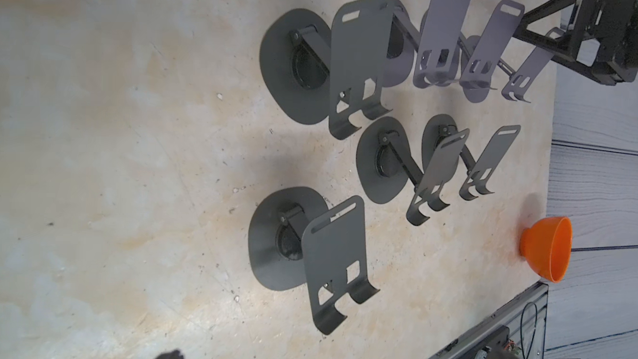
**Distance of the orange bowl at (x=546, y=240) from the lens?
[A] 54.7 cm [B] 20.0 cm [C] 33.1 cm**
[A] 54.7 cm

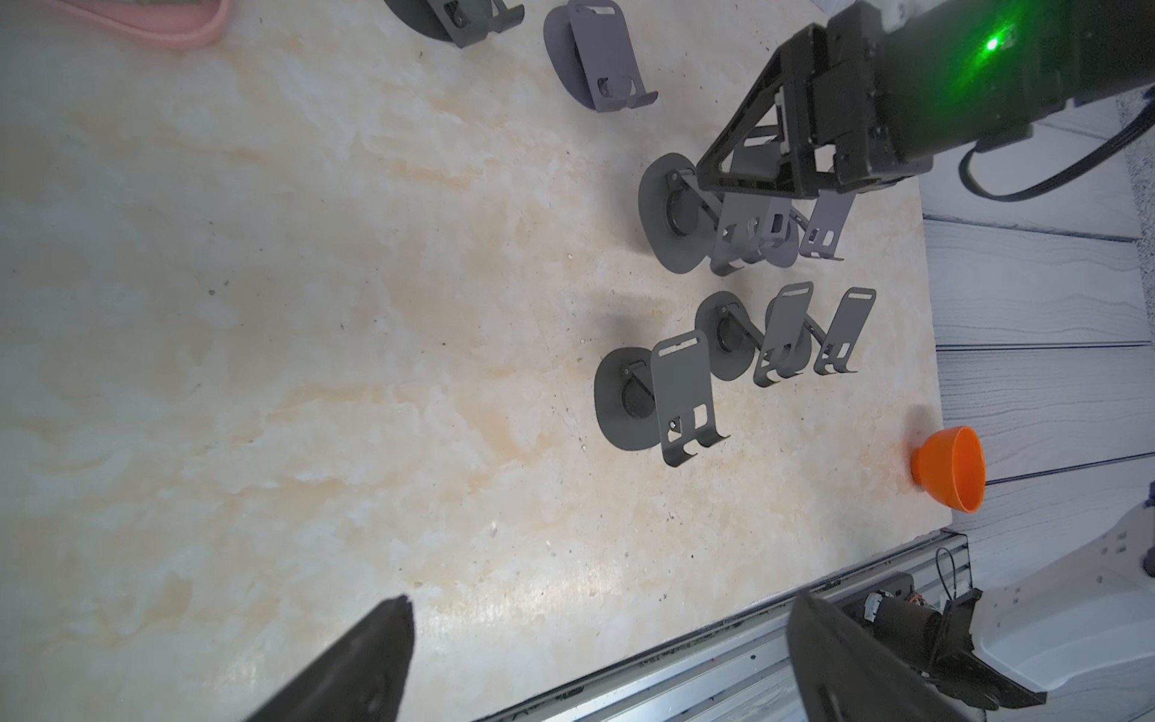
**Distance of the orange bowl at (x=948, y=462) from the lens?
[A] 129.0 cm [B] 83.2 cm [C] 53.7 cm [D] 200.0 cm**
[C] 53.7 cm

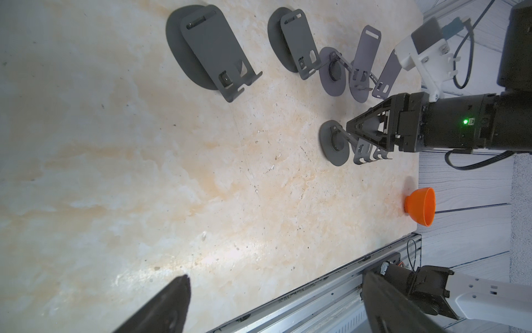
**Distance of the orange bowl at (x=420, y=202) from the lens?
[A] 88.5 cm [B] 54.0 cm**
[B] 54.0 cm

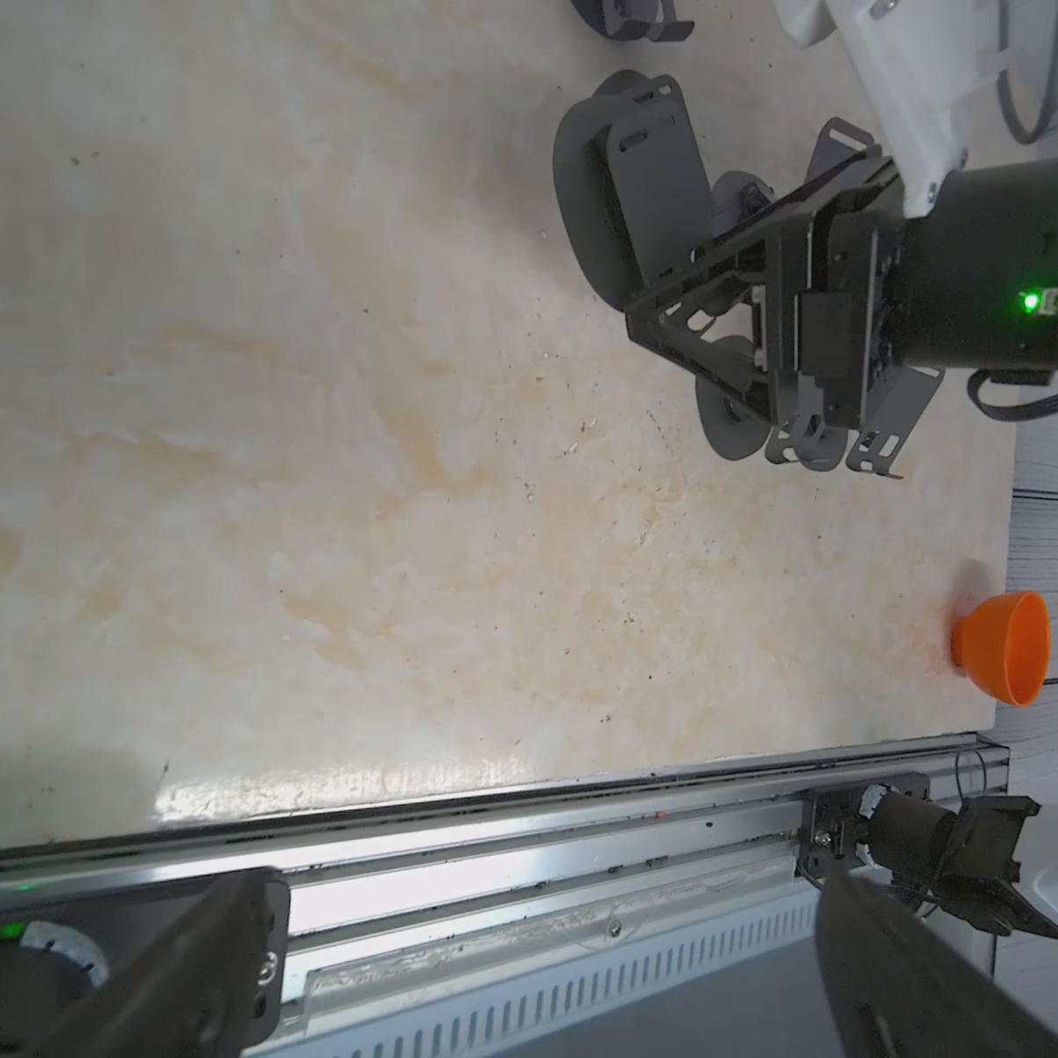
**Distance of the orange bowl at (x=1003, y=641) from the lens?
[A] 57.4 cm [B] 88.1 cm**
[A] 57.4 cm

